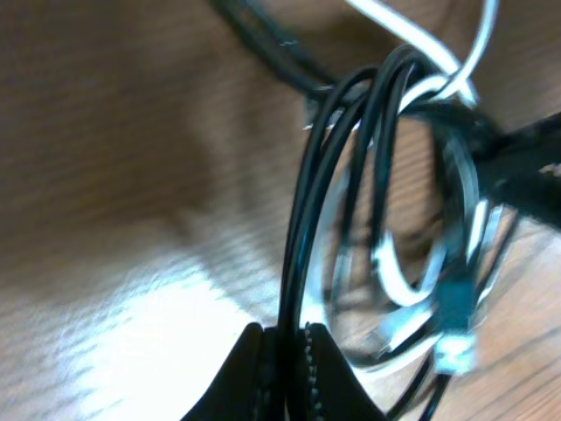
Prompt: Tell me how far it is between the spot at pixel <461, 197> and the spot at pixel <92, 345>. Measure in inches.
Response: 5.9 in

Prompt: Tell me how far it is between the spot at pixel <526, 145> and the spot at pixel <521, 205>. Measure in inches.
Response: 1.0 in

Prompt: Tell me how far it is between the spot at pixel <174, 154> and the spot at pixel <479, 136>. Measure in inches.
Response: 4.5 in

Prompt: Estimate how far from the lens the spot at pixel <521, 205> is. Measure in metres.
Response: 0.140 m

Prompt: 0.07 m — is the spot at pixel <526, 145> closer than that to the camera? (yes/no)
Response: no

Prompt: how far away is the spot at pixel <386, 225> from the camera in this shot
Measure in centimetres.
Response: 15.9 cm

